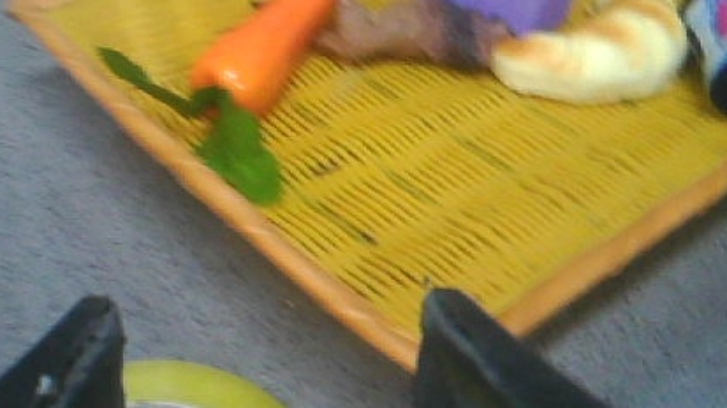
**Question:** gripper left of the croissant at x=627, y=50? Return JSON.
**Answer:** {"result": true}

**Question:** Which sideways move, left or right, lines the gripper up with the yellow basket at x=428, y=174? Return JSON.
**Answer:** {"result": "right"}

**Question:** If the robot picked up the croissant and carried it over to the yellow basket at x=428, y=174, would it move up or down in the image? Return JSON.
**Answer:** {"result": "down"}

